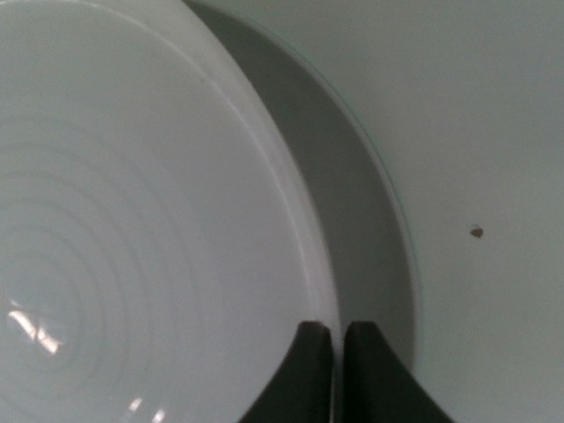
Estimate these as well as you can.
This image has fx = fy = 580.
Operator: From where this photo was taken, how far away is the point at (462, 285)? Reply in plain English.
Robot: The depth is 160 millimeters.
Operator: Quick check: how far is the point at (176, 228) from the point at (506, 320)? Reply in plain English.
Robot: I get 91 millimeters.
Operator: Estimate how far from the lens the point at (506, 320) is. Reply in plain English.
Robot: The camera is 156 millimeters from the point at (506, 320).
